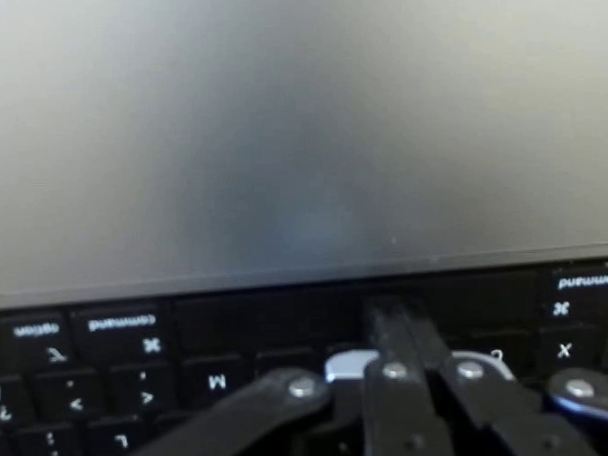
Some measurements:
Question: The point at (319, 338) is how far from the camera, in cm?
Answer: approx. 17.3 cm

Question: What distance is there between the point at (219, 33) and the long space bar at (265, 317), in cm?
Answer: approx. 7.0 cm

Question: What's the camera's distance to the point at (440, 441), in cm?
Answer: approx. 9.7 cm

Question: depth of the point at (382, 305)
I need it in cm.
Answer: approx. 16.1 cm

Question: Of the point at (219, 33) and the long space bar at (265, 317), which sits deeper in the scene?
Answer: the long space bar at (265, 317)

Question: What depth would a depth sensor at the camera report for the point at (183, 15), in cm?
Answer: approx. 13.0 cm

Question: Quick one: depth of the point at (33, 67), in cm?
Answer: approx. 13.0 cm

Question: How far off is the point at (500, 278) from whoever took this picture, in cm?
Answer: approx. 17.0 cm

